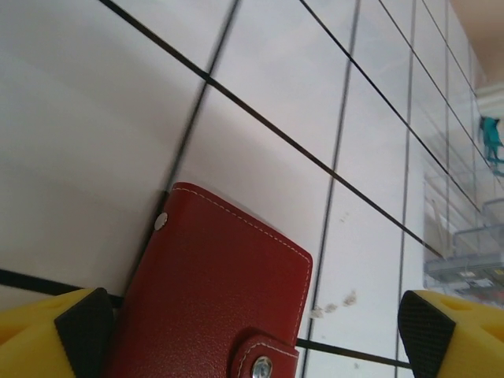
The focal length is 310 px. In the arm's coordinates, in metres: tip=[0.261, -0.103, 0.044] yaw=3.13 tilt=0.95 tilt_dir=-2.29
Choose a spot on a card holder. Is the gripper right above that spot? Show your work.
Card holder: at (213, 291)
Spot straight below the gripper: (213, 297)
Offset right in the picture ≈ 0.000 m
Offset up in the picture ≈ 0.002 m
Picture right, in the arm's axes = (cos(yaw), sin(yaw)) = (cos(3.13), sin(3.13)) = (-1.000, 0.012)
Picture up, in the arm's axes = (-sin(yaw), cos(yaw)) = (-0.012, -1.000)
Move = offset right × picture right + offset up × picture up = 0.000 × (-1.000, 0.012) + 0.002 × (-0.012, -1.000) = (0.000, -0.002) m
Goal = tip + move = (0.261, -0.103) + (0.000, -0.002) = (0.261, -0.105) m
Length of the move = √(0.000² + (-0.002)²) = 0.002 m
Lined up (within 0.02 m)? 0.002 < 0.02, so yes
